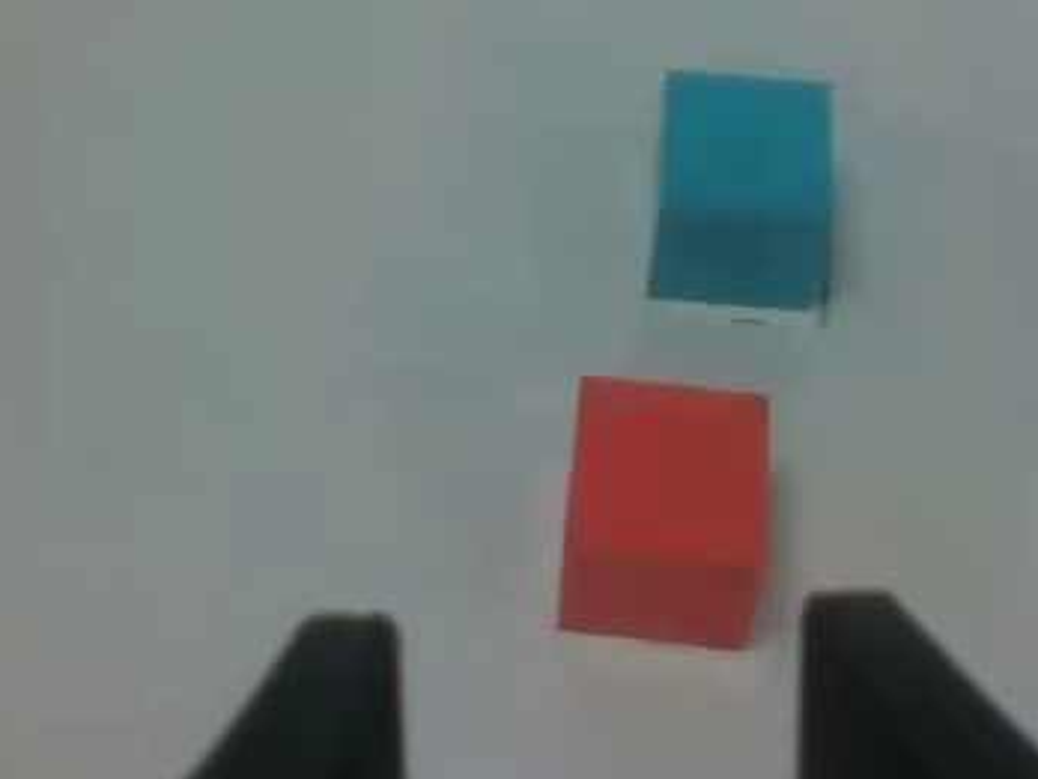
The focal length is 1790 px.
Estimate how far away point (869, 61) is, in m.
0.475
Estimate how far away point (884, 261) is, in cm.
43.2
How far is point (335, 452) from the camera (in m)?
0.395
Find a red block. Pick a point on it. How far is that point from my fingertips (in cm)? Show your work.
Where the fingertips would meet: at (579, 705), depth ~ 12.0 cm
Red block: at (666, 538), depth ~ 34.2 cm
Forward = object depth - fingertip depth = 34.2 - 12.0 = 22.2 cm
Right of the fingertips ~ 2.5 cm
Down from the fingertips ~ 2.5 cm
Total distance = sqrt(forward**2 + right**2 + down**2) = sqrt(22.2**2 + 2.5**2 + 2.5**2) = 22.5 cm
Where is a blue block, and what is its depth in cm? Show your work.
Location: (744, 225)
Opposite edges: (739, 304), (755, 78)
Size in the image = sqrt((755 - 739)**2 + (304 - 78)**2) = 227 px
Real size ~ 5.3 cm
Distance from the camera = focal length * real size / size in the image = 1790 * 5.3 / 227 = 41.8 cm
